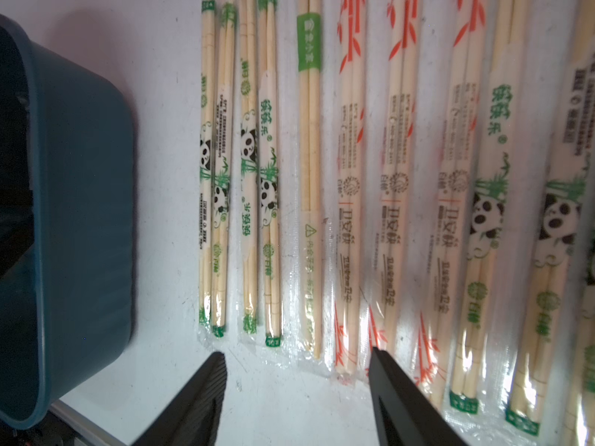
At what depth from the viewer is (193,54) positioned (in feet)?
0.57

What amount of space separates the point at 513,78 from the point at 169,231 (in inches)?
8.57

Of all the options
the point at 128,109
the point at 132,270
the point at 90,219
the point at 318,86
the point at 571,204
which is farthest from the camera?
the point at 132,270

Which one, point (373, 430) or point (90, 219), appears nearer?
point (373, 430)

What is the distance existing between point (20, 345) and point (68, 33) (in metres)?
0.27

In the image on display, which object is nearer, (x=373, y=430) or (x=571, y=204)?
(x=571, y=204)

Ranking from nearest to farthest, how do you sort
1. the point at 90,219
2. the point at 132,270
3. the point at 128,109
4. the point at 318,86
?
the point at 318,86
the point at 90,219
the point at 128,109
the point at 132,270

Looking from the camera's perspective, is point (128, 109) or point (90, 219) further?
point (128, 109)

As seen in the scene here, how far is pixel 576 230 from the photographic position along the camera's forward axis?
98 mm

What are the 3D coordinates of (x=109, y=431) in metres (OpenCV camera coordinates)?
(-0.177, 0.183, 0.240)

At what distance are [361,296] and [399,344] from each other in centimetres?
3.0

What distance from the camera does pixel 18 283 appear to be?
25.4 centimetres

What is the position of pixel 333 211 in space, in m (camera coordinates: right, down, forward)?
(0.021, -0.006, 0.143)

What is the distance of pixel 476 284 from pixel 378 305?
0.151 ft

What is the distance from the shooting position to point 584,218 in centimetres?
9.9

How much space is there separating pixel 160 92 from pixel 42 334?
16.1 cm

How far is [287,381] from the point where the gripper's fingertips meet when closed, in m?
0.08

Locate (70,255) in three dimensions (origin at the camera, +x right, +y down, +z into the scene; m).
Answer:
(-0.139, 0.019, 0.158)

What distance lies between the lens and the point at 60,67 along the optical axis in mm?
151

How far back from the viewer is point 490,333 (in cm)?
11.4

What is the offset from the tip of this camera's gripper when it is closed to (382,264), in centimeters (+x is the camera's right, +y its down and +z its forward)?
(4.1, -3.0, 3.4)

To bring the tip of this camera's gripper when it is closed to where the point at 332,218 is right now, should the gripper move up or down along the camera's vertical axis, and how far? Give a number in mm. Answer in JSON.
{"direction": "up", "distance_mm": 53}

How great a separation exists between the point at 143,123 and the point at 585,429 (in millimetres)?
296

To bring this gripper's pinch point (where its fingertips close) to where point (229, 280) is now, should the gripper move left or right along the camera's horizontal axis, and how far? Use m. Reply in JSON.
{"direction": "left", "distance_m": 0.050}

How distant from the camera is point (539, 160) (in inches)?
4.11

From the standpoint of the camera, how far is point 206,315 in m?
0.18

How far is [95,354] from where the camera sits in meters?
0.18
